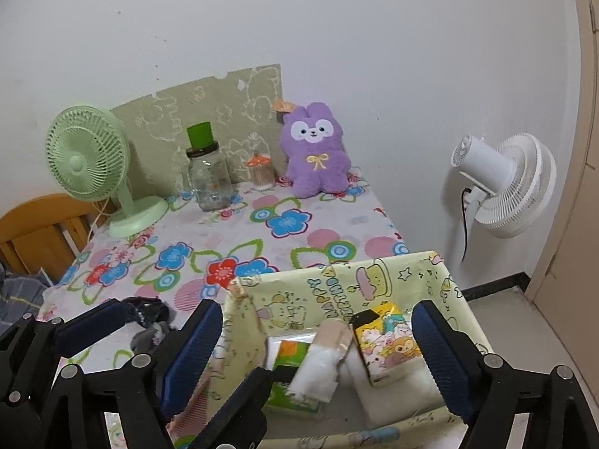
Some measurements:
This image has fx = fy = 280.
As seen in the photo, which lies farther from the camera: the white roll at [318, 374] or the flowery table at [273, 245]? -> The flowery table is farther.
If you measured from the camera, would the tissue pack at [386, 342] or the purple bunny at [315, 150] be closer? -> The tissue pack, I think.
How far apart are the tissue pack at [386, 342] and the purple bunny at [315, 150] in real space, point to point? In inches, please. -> I get 16.9 inches.
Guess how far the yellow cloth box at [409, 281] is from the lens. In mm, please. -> Roughly 256 millimetres.
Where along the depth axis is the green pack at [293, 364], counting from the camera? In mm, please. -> Around 233 millimetres.
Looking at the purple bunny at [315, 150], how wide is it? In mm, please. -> 129 millimetres, roughly.
